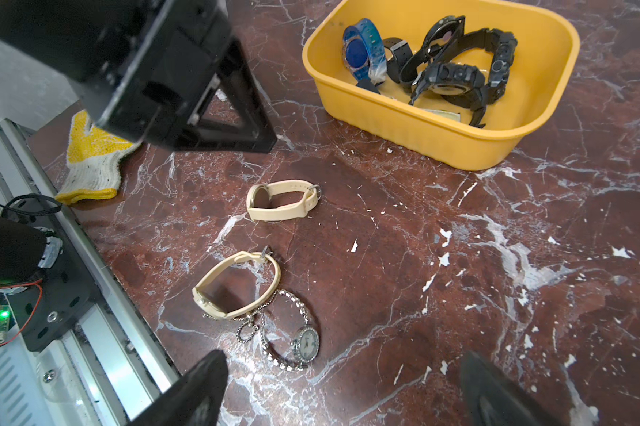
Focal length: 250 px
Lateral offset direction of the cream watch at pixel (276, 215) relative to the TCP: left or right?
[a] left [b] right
a

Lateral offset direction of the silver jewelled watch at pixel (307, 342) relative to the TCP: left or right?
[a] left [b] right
a

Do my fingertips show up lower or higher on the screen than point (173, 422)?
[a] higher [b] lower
a

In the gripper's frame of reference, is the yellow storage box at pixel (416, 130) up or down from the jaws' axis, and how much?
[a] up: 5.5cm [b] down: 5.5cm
a

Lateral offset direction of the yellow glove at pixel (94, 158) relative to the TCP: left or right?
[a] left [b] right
a

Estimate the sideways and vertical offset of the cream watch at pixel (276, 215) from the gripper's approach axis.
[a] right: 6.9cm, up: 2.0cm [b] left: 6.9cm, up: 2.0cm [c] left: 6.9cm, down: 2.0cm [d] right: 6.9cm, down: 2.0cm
c

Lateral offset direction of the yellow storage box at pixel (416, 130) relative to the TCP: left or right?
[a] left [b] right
b

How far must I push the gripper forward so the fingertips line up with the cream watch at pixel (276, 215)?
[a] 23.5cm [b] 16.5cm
b

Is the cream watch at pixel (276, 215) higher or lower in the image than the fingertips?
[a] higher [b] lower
a

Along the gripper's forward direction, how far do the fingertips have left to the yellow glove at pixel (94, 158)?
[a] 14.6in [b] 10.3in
b

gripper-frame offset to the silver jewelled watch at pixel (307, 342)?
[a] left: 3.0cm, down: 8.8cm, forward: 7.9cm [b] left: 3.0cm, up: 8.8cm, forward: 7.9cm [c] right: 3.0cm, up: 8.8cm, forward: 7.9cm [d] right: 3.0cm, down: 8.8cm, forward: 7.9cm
a

